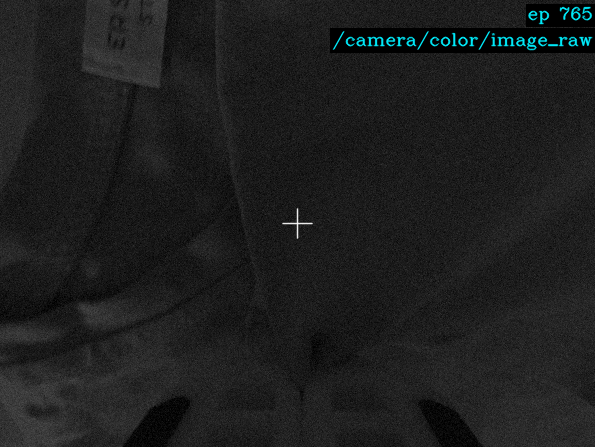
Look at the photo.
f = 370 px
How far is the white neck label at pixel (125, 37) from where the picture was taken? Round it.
~3 in

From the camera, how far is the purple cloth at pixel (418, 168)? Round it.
~4 in

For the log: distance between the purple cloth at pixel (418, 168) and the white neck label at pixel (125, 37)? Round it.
~3 in

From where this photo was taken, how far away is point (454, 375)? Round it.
~5 in

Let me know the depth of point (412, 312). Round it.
~4 in

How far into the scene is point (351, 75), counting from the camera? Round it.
~3 in

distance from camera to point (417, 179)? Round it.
~4 in

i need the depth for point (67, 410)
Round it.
~4 in

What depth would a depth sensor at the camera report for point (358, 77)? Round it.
~3 in

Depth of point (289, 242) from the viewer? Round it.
~4 in

